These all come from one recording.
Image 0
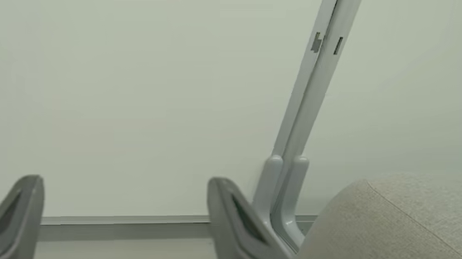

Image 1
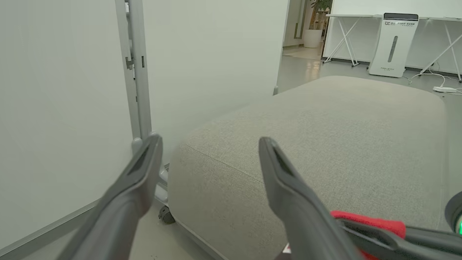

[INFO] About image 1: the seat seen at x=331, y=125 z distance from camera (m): 0.614
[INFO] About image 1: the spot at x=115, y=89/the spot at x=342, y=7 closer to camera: spot at x=115, y=89
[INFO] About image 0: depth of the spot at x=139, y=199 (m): 0.810
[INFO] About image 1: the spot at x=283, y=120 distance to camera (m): 0.621
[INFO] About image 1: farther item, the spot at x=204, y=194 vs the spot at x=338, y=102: spot at x=338, y=102
